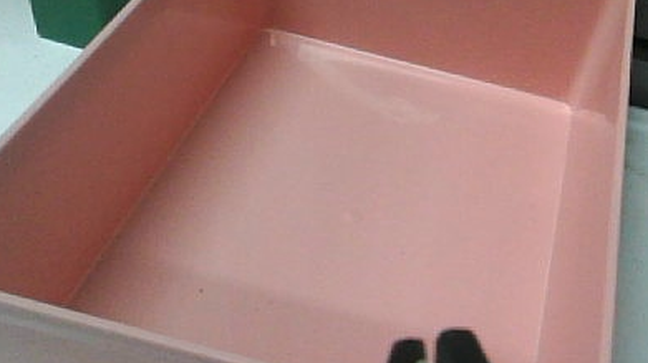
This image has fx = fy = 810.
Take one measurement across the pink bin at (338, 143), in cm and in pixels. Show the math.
Physical size: about 23.9 cm
Edge pixels: (17, 123), (615, 267)
Apparent size = sqrt((615 - 17)^2 + (267 - 123)^2) = 615 px
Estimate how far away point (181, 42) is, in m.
0.436
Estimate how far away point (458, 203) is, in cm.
46.3
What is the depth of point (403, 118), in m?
0.508
